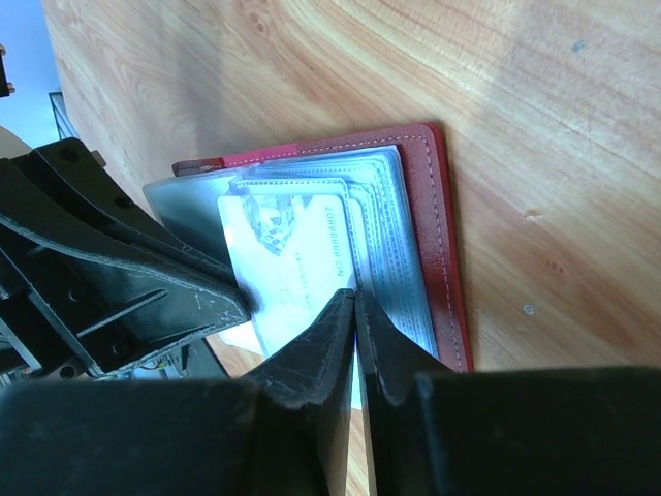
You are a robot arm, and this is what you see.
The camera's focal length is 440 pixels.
How far from the camera would you say the red cover at pixel [440, 238] is? Approx. 12.8 cm.
How far into the scene is the pale credit card at pixel [290, 253], counting from the camera? Approx. 16.5 cm.
Tell me whether the point at [208, 461] is closer to the camera than the point at [24, 260]. Yes or no? Yes.
I want to know how far the point at [507, 29] is from the camera. Approx. 9.6 cm.
the depth at the point at [590, 177]? Approx. 9.2 cm.
